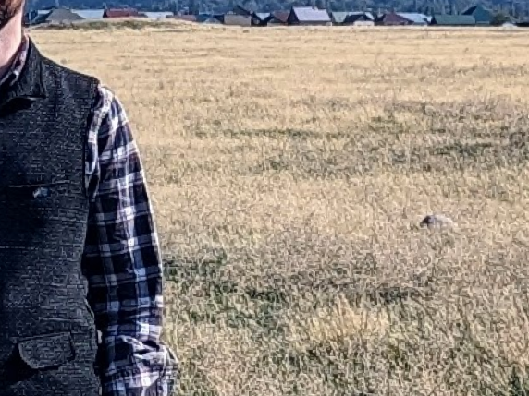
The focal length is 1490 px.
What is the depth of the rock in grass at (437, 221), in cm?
1296.1
